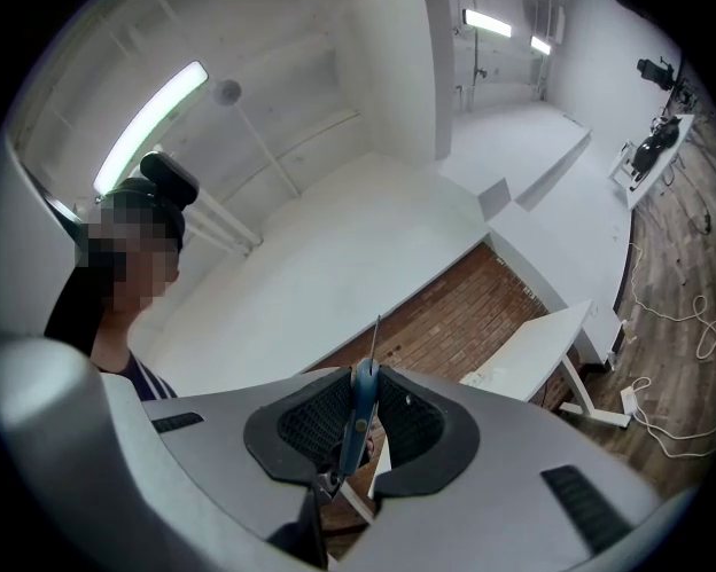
Operator: From where the camera stands, is the point at [360, 415] or the surface at [231, 366] closer?
Robot: The point at [360, 415]
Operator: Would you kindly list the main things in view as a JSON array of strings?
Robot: ["gripper", "blue tool with a thin metal tip", "person wearing a cap", "ceiling lights", "brick wall", "white tables", "white cables", "wood-look floor"]
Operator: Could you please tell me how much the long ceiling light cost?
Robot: The photo can't show its price.
Operator: how far between the point at [360, 415] and the surface at [213, 248]
Robot: Roughly 234 centimeters
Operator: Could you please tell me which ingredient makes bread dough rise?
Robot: Yeast
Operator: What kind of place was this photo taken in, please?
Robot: An indoor room with white walls
Operator: depth from camera for the surface at [211, 272]
Robot: Roughly 178 centimeters
